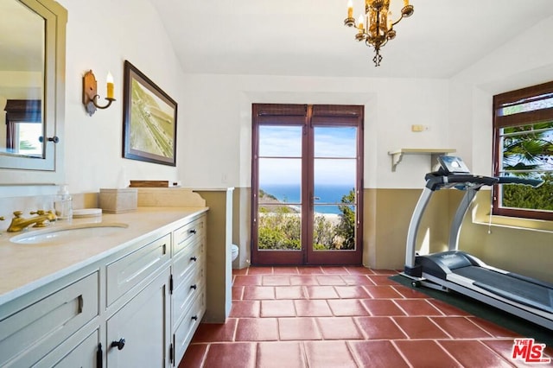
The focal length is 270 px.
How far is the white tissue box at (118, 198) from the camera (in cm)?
167.2
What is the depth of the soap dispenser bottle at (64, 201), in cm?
136.1
